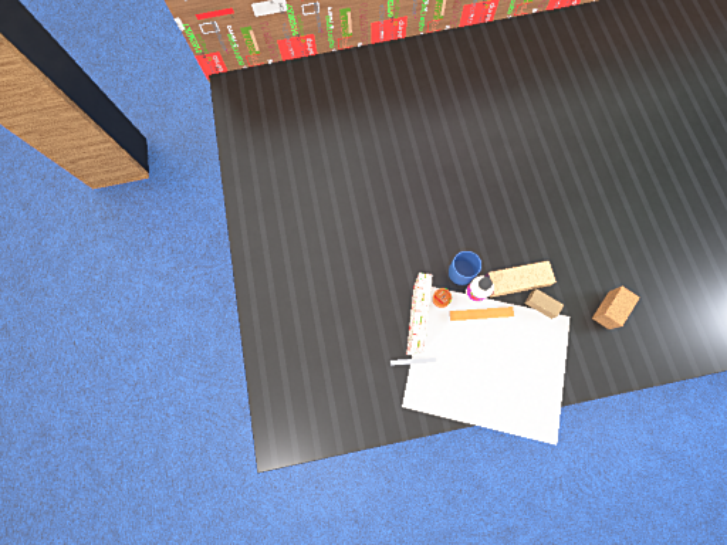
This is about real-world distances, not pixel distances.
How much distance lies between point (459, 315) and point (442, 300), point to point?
around 5.7 centimetres
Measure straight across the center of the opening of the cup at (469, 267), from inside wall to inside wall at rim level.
around 6.3 centimetres
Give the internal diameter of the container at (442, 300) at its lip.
around 4.4 centimetres
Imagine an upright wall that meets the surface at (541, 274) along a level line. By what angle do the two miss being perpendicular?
around 0°
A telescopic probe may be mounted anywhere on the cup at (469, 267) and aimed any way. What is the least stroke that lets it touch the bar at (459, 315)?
around 6.7 centimetres
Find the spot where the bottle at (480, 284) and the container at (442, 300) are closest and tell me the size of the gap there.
around 3.9 centimetres
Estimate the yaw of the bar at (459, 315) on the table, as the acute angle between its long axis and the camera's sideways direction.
around 4°
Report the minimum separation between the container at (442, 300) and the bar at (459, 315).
around 1.3 centimetres
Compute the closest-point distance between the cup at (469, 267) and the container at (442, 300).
around 3.2 centimetres
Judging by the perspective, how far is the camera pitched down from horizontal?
around 74°
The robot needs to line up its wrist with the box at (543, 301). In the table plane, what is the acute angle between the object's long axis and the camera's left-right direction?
around 34°
